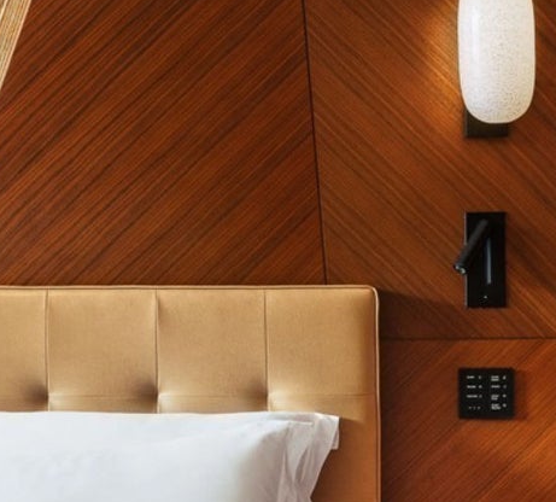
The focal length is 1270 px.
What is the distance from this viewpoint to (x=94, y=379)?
2667 millimetres

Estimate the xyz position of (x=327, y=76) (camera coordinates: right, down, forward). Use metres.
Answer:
(0.11, -0.38, 2.71)

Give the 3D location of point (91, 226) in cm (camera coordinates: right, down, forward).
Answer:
(-40, -5, 274)

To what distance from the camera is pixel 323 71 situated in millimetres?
2715

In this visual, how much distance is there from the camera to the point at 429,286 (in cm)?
271

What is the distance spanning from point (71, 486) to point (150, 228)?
629mm

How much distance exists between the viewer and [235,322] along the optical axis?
104 inches

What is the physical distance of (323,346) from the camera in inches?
104

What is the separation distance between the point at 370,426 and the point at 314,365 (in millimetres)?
174

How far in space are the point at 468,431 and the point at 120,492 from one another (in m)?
0.79

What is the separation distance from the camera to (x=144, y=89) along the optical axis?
108 inches

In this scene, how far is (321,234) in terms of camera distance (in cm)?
272

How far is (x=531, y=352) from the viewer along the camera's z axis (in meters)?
2.69

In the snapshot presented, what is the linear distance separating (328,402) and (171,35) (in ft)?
2.79

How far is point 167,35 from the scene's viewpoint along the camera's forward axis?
272cm

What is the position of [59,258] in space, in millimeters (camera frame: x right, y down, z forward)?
(-467, 16, 2747)

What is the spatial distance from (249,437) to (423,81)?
2.78ft

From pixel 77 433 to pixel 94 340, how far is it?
8.8 inches
